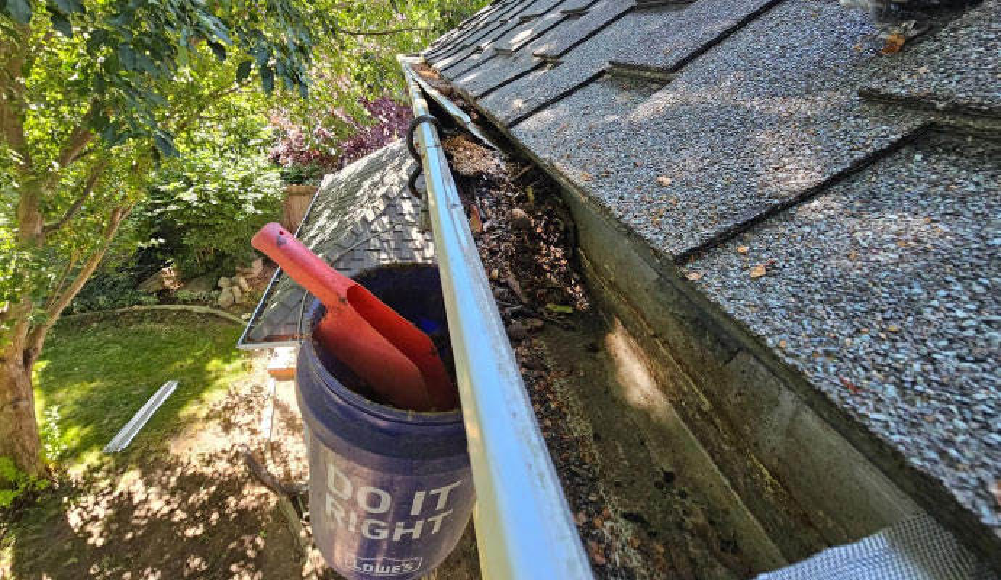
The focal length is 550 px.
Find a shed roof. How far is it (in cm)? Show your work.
Position in the image: (348, 237)
Opposite edges: (248, 345), (414, 166)
Size in the image = √((414 - 248)² + (345 - 166)²) = 244 px
Real size ≈ 149.6 cm
Distance = focal length · real size / size in the image = 550 · 149.6 / 244 = 337.2 cm
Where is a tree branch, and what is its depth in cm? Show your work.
Position in the image: (74, 286)
Opposite edges: (25, 360), (128, 206)
Size in the image = √((128 - 25)² + (360 - 206)²) = 185 px
Real size ≈ 130.4 cm
Distance = focal length · real size / size in the image = 550 · 130.4 / 185 = 387.7 cm
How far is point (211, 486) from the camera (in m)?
4.153
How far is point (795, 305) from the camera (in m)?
0.910
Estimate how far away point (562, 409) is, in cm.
117.5
